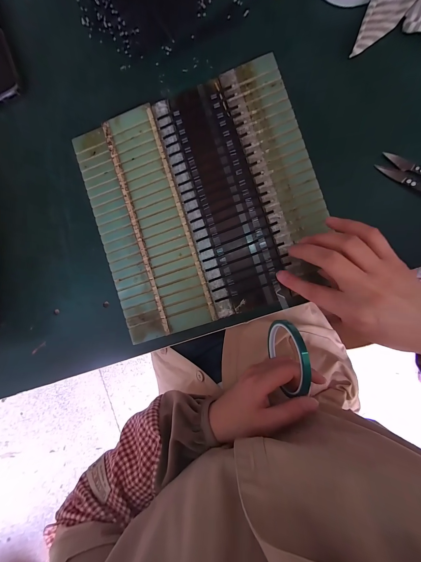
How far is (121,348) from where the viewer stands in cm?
27.8

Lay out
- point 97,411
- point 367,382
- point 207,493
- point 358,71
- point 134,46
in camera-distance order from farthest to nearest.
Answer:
1. point 367,382
2. point 97,411
3. point 134,46
4. point 358,71
5. point 207,493

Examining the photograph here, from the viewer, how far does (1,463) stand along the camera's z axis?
1.109 meters

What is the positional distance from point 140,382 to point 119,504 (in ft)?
2.800

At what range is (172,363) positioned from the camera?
43.2 centimetres

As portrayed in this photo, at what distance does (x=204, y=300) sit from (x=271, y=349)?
0.427ft

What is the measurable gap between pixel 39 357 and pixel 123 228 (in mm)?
203

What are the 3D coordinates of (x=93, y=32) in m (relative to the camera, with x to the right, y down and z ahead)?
(-0.145, -0.308, 0.280)

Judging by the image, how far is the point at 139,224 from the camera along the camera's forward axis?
27.1 centimetres

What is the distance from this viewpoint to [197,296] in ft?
0.861

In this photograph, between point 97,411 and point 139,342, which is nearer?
point 139,342

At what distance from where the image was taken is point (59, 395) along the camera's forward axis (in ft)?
3.573

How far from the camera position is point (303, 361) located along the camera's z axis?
0.774ft

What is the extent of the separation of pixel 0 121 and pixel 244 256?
372mm

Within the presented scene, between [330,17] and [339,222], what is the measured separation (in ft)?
0.800

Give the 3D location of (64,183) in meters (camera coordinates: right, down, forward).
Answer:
(-0.188, -0.125, 0.291)

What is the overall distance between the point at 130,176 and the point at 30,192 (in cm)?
14.4

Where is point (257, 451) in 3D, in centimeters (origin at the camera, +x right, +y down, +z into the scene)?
(4.0, 14.2, 18.8)

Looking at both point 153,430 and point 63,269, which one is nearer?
point 153,430

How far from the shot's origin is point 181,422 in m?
0.256

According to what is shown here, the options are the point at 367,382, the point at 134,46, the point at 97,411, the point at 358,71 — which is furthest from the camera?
the point at 367,382

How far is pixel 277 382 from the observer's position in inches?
9.28
